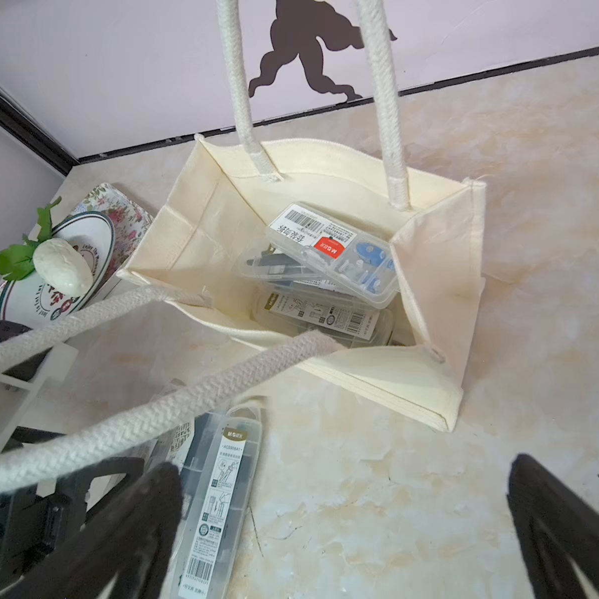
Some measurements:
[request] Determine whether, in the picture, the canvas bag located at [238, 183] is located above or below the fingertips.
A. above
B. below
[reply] A
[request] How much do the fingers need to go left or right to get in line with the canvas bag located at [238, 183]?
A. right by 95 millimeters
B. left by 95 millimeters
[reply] B
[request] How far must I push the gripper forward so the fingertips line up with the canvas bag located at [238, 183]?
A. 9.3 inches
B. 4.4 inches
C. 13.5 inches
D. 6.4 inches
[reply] A
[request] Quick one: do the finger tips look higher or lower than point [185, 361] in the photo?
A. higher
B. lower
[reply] B
